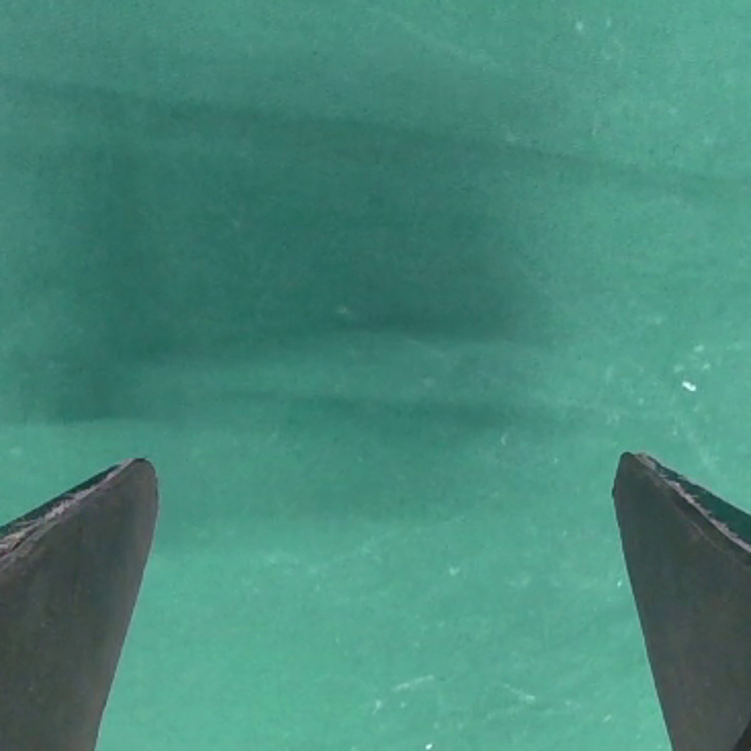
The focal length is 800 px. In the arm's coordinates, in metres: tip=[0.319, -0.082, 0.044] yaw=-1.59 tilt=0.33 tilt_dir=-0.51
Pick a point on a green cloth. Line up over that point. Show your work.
Green cloth: pixel (379, 183)
Spot straight below the gripper: (371, 381)
Offset right in the image ≈ 0.002 m
Offset up in the image ≈ 0.044 m
Image right, in the arm's axes = (cos(yaw), sin(yaw)) = (cos(-1.59), sin(-1.59)) = (-0.019, -1.000)
Image up, in the arm's axes = (-sin(yaw), cos(yaw)) = (1.000, -0.019)
Move = offset right * image right + offset up * image up = 0.002 * (-0.019, -1.000) + 0.044 * (1.000, -0.019) = (0.044, -0.003) m
Goal = tip + move = (0.319, -0.082) + (0.044, -0.003) = (0.363, -0.085) m
Distance to move = sqrt(0.044^2 + (-0.003)^2) = 0.044 m
Already lined up (within 0.02 m)? 0.044 >= 0.02, so no
